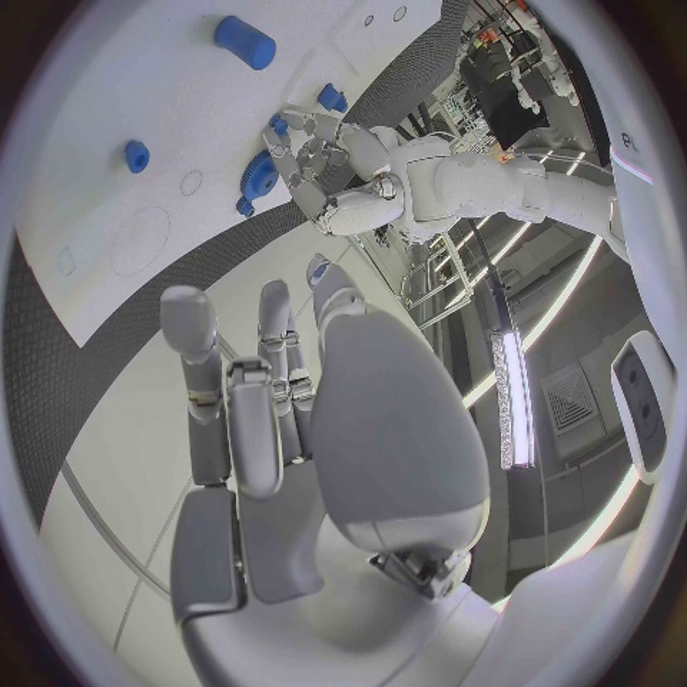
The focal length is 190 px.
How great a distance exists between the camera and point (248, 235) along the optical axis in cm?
33.0

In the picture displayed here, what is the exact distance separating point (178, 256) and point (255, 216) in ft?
0.524

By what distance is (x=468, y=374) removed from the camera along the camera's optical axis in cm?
199.8

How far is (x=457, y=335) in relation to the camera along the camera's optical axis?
2.357 metres

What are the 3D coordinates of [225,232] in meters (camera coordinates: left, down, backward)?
(0.172, -0.137, -0.253)

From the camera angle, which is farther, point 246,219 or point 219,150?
point 246,219

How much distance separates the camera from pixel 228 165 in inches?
5.87

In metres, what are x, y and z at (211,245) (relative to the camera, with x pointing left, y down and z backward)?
(0.188, -0.117, -0.241)

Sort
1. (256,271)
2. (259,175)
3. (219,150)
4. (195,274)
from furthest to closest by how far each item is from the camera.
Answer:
1. (256,271)
2. (195,274)
3. (259,175)
4. (219,150)

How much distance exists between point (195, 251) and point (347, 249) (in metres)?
1.039

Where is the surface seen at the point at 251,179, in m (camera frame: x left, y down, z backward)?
(0.101, -0.154, -0.184)

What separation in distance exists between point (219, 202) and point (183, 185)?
0.067 metres

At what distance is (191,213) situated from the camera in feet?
0.502

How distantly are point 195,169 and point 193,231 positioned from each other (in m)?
0.075

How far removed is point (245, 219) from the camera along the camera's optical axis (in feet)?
0.876

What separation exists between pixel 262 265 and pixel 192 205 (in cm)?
92.2

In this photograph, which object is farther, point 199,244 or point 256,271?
point 256,271

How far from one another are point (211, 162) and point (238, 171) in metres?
0.046

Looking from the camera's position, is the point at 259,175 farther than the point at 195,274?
No

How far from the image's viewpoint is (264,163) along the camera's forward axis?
0.596 feet

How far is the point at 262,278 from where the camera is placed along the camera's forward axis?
994 mm

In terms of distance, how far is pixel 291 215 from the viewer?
435mm

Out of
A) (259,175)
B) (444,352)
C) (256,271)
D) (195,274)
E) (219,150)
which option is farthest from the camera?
(444,352)
